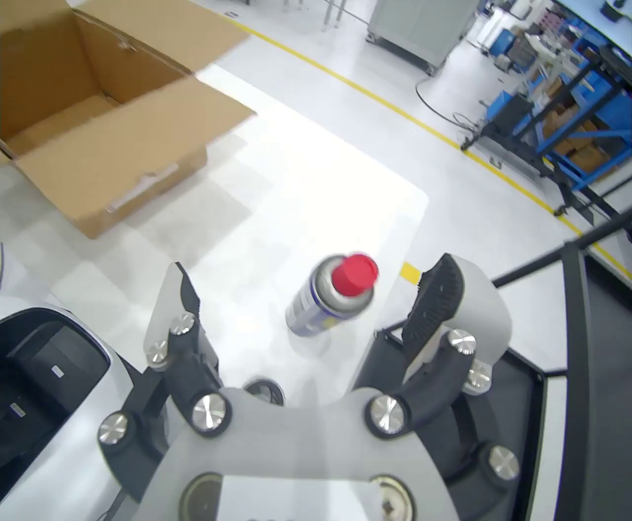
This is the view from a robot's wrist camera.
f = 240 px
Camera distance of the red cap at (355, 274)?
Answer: around 0.20 m
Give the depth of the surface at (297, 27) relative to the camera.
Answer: around 2.43 m
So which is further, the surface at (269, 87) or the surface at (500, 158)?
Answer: the surface at (500, 158)
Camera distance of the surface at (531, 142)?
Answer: around 2.11 m
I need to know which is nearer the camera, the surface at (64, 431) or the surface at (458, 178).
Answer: the surface at (64, 431)
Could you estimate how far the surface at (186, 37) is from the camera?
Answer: around 0.33 m
